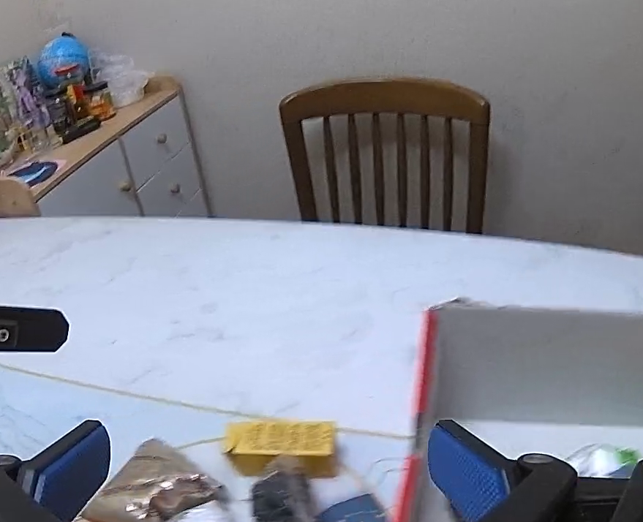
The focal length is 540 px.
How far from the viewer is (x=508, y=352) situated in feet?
1.17

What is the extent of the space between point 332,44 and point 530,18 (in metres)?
0.44

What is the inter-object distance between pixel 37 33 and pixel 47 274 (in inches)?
35.34

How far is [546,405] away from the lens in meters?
0.37

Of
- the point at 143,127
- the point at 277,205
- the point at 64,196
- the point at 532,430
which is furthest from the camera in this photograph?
the point at 277,205

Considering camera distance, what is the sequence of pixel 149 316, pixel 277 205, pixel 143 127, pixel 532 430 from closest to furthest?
pixel 532 430, pixel 149 316, pixel 143 127, pixel 277 205

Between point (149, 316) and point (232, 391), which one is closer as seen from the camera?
point (232, 391)

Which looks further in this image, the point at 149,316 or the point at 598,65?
the point at 598,65

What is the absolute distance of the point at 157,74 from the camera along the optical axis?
1286 millimetres

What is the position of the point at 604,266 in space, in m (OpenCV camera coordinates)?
(0.311, 0.001, 0.543)

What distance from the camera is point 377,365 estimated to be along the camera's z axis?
0.47 meters

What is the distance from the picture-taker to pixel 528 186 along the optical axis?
1.24m

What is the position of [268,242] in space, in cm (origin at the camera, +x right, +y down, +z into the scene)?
(-6.4, -2.3, 65.5)

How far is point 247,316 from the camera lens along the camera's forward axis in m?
0.54

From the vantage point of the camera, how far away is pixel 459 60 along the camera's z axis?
3.666 feet

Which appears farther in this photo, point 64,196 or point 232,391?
point 64,196

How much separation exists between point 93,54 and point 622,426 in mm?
1391

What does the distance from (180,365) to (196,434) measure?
3.44 inches

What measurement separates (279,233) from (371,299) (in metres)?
0.18

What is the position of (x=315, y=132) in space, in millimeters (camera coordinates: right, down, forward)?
(-10, -288, 1206)

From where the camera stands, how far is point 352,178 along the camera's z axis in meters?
1.23

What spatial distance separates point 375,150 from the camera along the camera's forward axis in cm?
119.1

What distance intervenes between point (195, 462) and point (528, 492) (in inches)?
14.22
